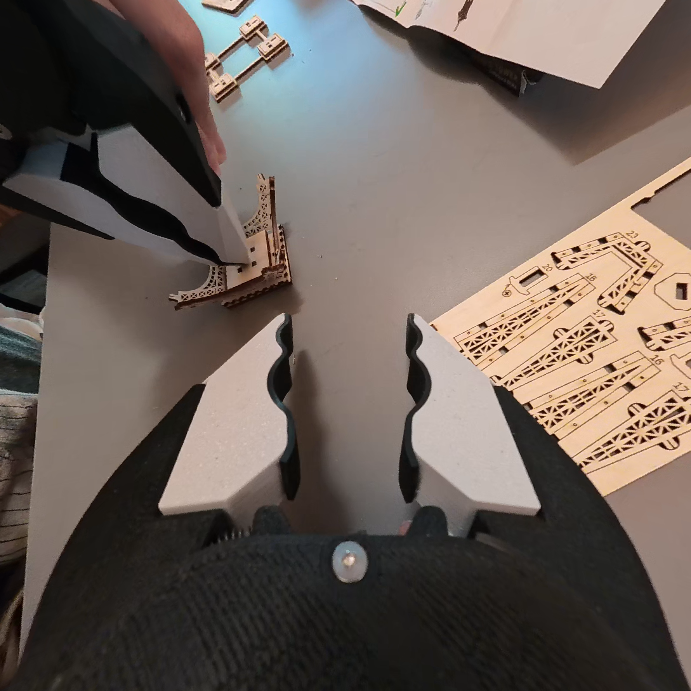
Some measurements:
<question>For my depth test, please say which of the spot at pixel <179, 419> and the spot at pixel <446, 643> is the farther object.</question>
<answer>the spot at pixel <179, 419></answer>
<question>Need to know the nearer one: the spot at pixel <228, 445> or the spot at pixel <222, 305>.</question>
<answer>the spot at pixel <228, 445></answer>
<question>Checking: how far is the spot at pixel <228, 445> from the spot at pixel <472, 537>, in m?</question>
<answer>0.057 m</answer>
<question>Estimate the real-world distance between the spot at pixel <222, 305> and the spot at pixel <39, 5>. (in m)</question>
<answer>0.149 m</answer>
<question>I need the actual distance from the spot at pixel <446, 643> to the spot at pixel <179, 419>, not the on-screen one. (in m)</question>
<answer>0.071 m</answer>
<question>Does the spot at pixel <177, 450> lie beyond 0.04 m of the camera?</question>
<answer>yes</answer>
